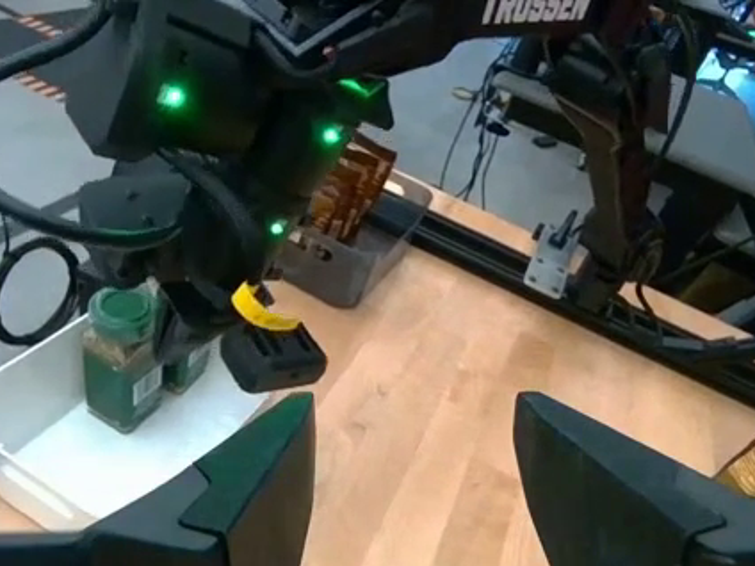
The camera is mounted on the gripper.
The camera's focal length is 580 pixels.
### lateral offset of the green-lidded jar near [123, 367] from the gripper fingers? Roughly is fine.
Approximately 17 centimeters left.

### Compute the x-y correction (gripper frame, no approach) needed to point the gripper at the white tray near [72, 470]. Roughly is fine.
Move the gripper 21 centimeters left and 18 centimeters down.

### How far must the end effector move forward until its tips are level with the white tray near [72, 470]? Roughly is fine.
25 centimeters from the fingertips.

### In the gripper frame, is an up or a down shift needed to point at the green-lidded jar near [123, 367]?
It's down in the gripper's frame.

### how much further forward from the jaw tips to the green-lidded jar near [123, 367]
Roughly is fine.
Close to 26 centimeters.

